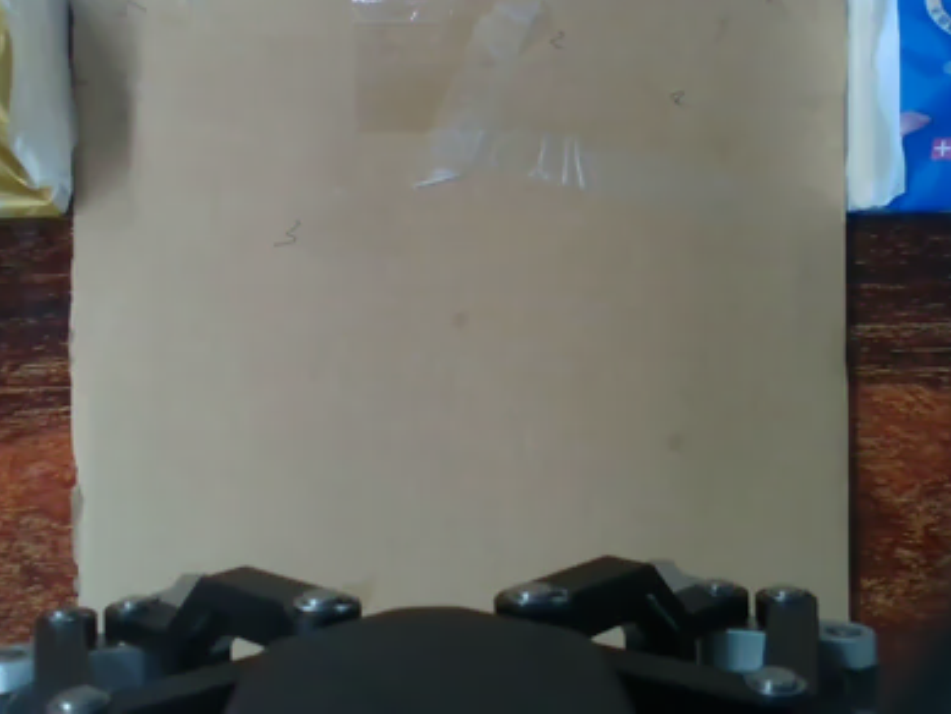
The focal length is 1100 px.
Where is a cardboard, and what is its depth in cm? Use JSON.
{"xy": [465, 382], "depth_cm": 40.9}
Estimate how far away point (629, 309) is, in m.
0.411
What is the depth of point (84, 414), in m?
0.411
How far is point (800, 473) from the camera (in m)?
0.415
